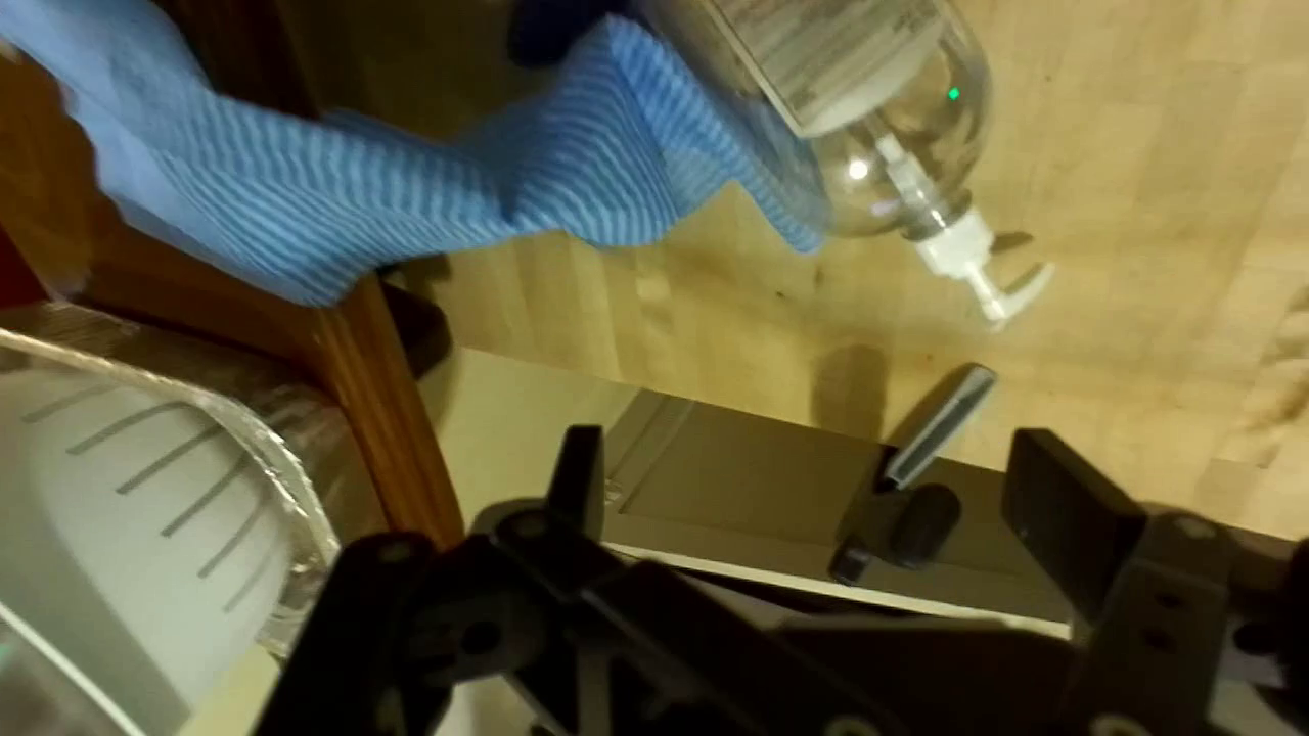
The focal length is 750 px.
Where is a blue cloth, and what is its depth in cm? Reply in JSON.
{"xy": [409, 194], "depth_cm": 27.5}
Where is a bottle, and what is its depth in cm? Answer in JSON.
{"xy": [881, 103], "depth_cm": 28.4}
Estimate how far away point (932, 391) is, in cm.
43.4
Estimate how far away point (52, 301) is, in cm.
47.5
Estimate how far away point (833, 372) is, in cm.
45.8
